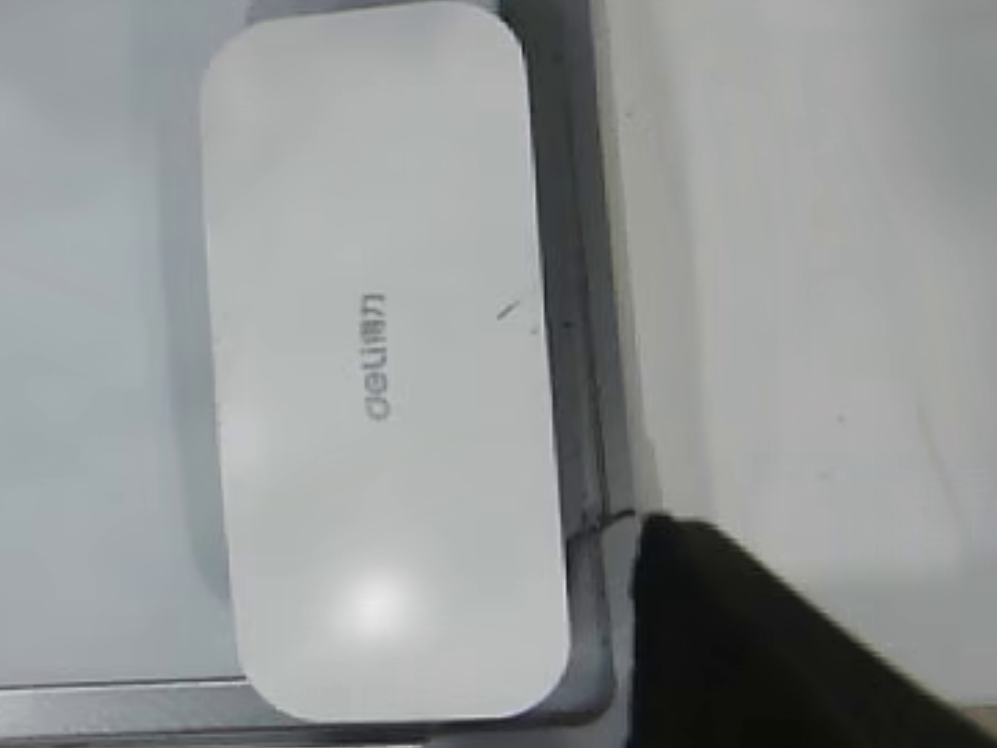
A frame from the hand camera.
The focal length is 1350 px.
Tell me whether the jaws would still fall short of the eraser located at [382, 404] once pushed 20 cm along their axis. Answer yes or no. Answer: no
Determine the left-right offset of the eraser located at [382, 404] from the fingertips. Measure in centimetres. Roughly is fine. Answer: 2 cm right
